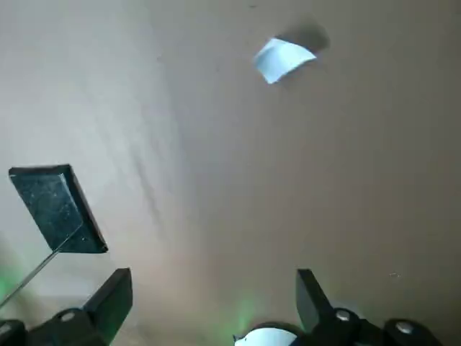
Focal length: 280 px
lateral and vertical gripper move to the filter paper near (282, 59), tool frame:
7.3 centimeters to the right / 17.6 centimeters up
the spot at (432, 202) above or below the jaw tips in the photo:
above
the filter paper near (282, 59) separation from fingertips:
29.0 centimeters
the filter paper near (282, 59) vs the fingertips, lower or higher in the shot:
higher
